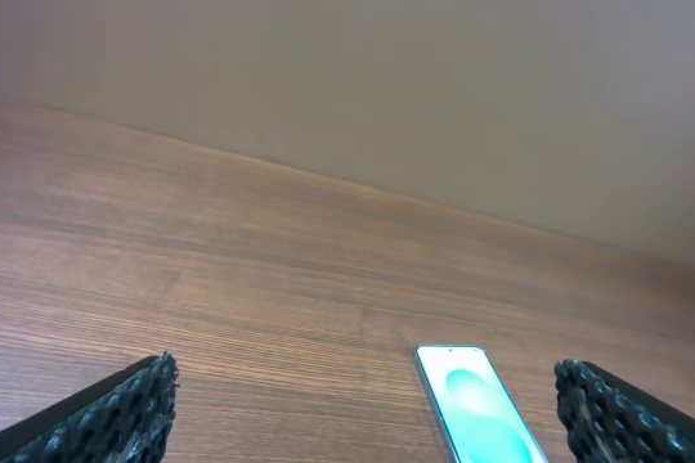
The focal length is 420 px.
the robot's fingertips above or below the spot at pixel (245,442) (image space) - Above.
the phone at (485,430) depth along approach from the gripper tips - 5.4 inches.
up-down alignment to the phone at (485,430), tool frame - Down 7.5 inches.
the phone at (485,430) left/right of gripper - Right.
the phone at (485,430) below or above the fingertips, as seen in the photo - Below.
